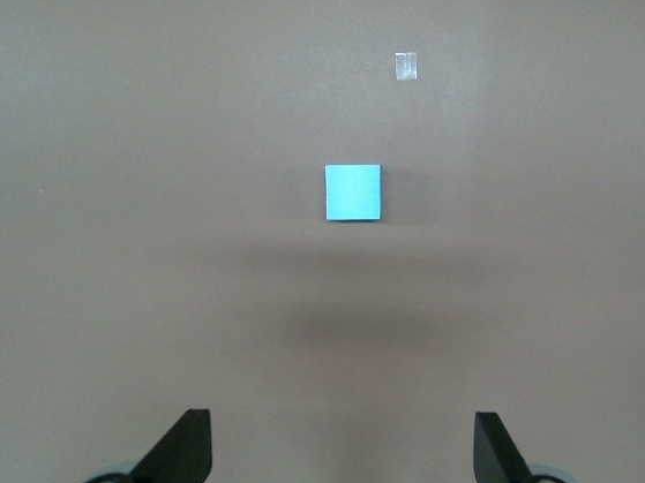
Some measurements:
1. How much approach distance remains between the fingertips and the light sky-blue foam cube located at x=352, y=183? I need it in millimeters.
343 mm
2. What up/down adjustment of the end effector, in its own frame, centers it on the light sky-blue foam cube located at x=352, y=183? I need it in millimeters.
up by 108 mm
